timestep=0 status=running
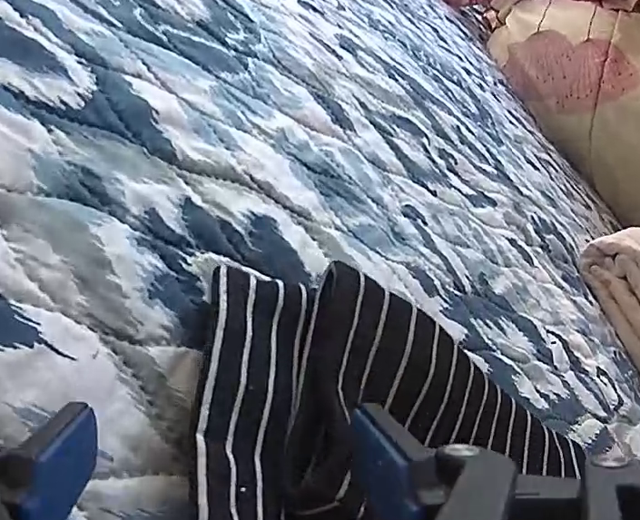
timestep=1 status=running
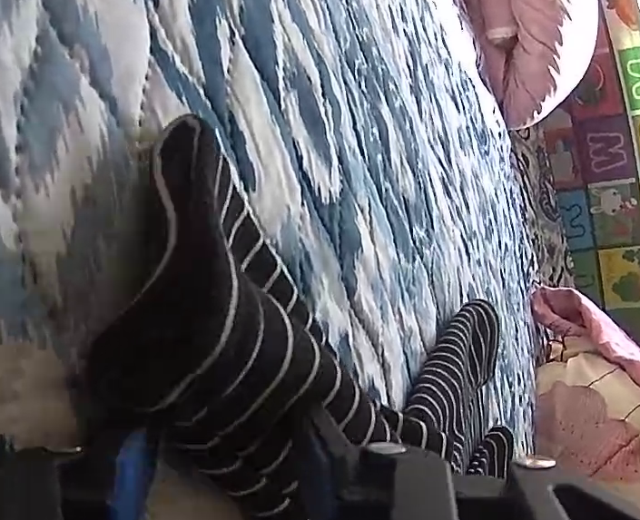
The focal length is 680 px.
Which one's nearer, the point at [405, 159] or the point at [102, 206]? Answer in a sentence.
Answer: The point at [102, 206] is the nearer one.
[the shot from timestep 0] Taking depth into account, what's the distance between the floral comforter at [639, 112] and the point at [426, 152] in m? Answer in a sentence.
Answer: My estimate is 0.604 m.
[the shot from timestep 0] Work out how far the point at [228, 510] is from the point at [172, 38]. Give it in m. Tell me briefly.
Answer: Estimated: 0.243 m.
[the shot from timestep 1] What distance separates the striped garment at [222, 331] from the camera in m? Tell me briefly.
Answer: 0.131 m from the camera.
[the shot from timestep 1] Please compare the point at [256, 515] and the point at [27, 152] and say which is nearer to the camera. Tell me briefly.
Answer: The point at [27, 152], I think.
